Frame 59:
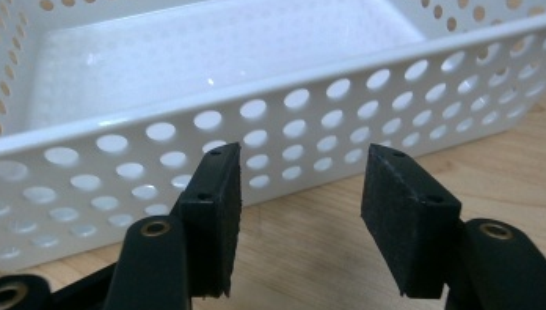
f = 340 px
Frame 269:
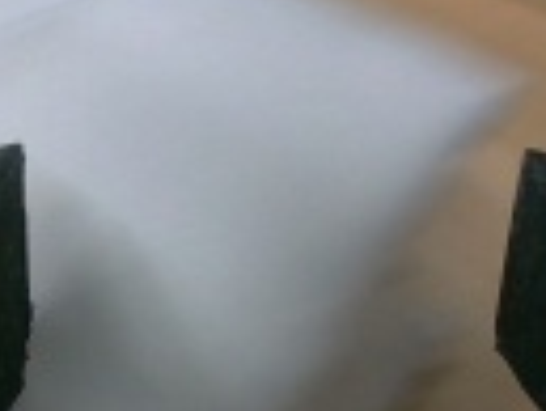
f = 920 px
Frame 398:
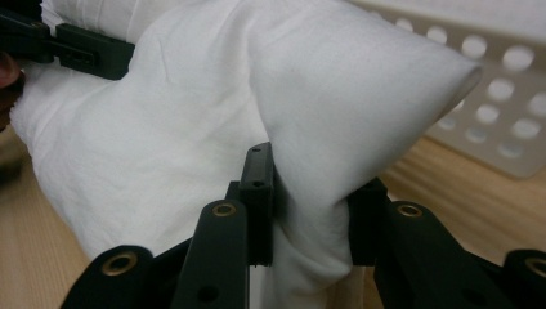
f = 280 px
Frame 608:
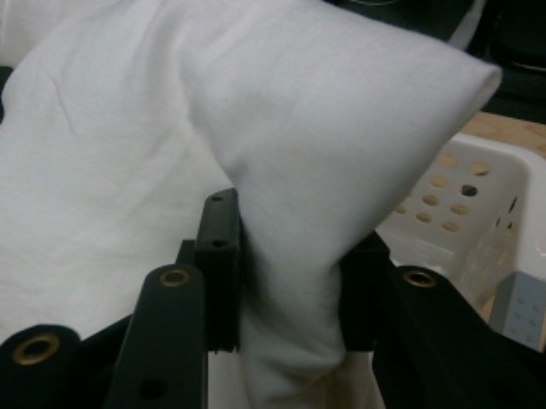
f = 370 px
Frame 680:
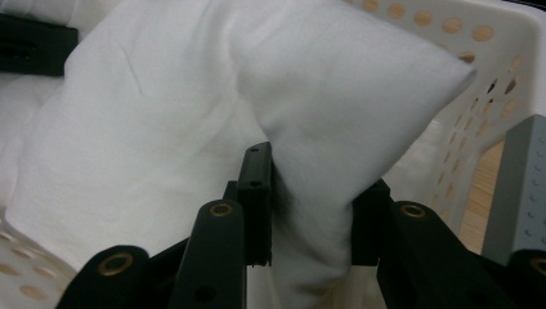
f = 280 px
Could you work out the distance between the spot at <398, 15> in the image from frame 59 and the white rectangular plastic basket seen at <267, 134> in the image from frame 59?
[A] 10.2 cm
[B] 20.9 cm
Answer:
[B]
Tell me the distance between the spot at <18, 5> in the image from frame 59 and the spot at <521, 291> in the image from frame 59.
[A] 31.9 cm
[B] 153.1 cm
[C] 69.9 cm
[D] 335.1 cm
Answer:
[A]
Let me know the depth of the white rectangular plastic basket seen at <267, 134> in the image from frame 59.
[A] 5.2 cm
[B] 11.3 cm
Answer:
[B]
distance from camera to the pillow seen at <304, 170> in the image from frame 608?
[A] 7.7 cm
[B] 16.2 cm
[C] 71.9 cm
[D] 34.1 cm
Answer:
[A]
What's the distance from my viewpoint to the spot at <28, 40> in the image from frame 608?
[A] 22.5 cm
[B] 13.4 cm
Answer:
[B]
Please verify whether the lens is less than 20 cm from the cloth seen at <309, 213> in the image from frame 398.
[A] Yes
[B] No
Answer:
[A]
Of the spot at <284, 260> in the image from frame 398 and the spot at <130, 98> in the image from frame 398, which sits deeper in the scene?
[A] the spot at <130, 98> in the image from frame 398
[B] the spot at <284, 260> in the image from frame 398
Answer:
[A]
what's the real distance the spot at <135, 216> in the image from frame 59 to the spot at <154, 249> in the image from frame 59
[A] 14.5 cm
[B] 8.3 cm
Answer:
[B]
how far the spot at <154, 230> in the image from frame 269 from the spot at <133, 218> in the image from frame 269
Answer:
0.5 cm.
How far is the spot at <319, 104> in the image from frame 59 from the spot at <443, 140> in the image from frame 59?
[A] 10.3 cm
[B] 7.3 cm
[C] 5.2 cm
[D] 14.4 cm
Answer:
[A]
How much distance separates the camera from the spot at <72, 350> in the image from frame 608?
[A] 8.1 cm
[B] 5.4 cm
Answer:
[B]
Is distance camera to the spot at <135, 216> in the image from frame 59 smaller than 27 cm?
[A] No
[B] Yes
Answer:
[B]
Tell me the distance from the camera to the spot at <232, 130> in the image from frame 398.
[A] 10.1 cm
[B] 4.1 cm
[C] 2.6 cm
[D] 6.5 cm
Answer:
[A]
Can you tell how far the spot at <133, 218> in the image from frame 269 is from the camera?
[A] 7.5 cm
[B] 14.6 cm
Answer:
[B]
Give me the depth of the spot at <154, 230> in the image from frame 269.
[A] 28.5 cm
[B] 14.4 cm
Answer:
[B]
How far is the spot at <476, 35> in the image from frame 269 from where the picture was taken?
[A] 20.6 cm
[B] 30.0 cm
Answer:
[A]
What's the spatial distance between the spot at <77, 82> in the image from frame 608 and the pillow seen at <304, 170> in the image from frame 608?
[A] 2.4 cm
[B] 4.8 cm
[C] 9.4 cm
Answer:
[C]
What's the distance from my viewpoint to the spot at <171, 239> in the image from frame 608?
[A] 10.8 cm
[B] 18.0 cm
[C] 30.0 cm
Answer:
[A]
